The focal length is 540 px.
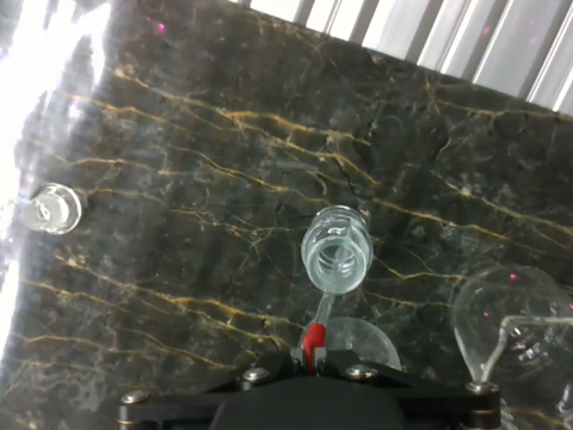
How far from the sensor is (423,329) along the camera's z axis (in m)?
0.390

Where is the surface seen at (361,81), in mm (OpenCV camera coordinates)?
(50, -90, 360)

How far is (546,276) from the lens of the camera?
370 millimetres

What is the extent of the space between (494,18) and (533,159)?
9.6cm

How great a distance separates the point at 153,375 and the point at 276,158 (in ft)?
0.637

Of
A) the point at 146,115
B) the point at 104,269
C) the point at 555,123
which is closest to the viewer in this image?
the point at 555,123

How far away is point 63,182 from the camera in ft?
1.315

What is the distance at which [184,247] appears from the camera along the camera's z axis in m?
0.400

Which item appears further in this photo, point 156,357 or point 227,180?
point 156,357

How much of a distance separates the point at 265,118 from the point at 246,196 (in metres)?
0.057

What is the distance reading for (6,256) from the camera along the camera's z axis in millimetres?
418

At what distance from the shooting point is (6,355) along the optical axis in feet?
1.430

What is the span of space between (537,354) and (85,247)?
336 millimetres

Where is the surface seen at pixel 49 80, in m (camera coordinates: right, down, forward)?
(-0.165, -0.094, 0.387)

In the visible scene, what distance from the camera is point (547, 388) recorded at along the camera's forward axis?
371 millimetres

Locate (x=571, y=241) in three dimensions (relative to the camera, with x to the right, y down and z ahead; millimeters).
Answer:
(197, 19, 364)

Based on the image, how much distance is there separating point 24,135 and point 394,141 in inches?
10.32

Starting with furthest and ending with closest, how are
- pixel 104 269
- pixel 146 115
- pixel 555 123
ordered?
pixel 104 269 → pixel 146 115 → pixel 555 123

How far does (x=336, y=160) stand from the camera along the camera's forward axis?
0.373 m

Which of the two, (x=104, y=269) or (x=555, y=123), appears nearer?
(x=555, y=123)

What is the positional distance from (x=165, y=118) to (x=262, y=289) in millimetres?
140

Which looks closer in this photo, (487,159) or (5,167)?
(487,159)

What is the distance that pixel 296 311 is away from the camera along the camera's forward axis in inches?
15.72
